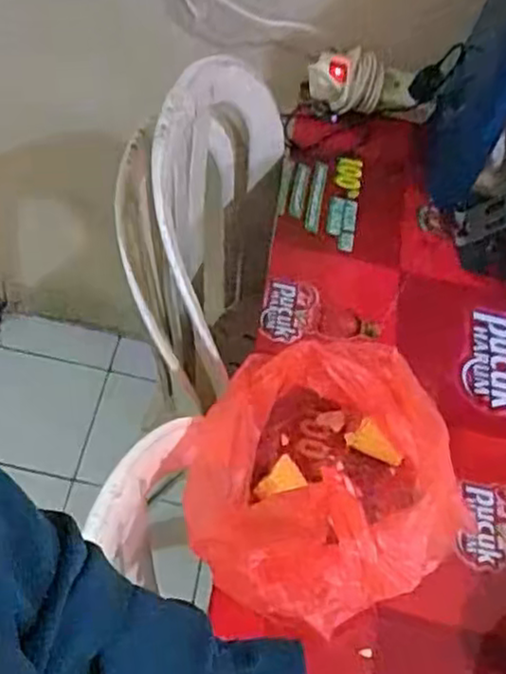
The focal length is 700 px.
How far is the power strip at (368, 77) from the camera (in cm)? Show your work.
Endpoints: (306, 79), (414, 79)
True size ≈ 15.3 cm
Size in the image = 414 − 306 = 108 px
Distance from the camera = focal length × true size ÷ size in the image = 700 × 15.3 ÷ 108 = 99.2 cm
